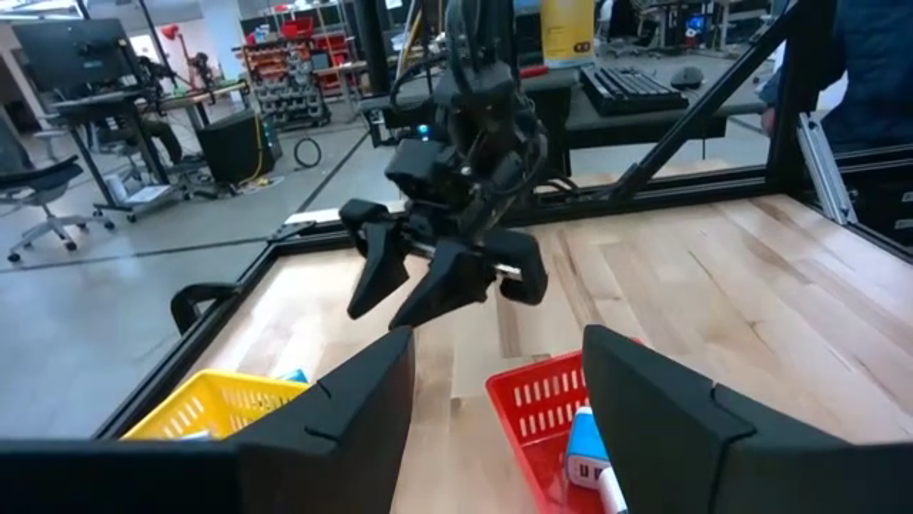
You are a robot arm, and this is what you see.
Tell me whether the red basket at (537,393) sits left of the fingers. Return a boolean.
false
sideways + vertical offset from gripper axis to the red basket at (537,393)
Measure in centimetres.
right: 4.0; down: 13.2
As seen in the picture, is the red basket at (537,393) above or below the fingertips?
below
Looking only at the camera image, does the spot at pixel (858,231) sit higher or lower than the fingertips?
higher
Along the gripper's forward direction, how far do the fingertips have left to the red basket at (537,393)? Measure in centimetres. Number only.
16.2
